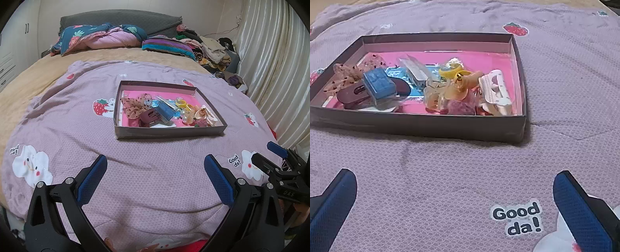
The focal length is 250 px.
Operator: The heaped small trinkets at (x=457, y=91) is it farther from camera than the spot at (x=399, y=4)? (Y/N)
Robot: N
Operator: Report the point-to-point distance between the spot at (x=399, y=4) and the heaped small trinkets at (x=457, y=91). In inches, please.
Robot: 20.6 in
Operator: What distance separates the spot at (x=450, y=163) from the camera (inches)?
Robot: 10.3 in
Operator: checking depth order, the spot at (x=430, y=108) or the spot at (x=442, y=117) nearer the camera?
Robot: The spot at (x=442, y=117)
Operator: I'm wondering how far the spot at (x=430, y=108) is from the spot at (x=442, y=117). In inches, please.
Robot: 2.4 in
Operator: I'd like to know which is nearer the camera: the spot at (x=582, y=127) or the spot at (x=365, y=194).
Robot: The spot at (x=365, y=194)
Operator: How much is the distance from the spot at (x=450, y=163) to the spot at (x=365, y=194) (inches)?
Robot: 3.8 in
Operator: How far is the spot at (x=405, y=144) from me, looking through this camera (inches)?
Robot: 10.9 in
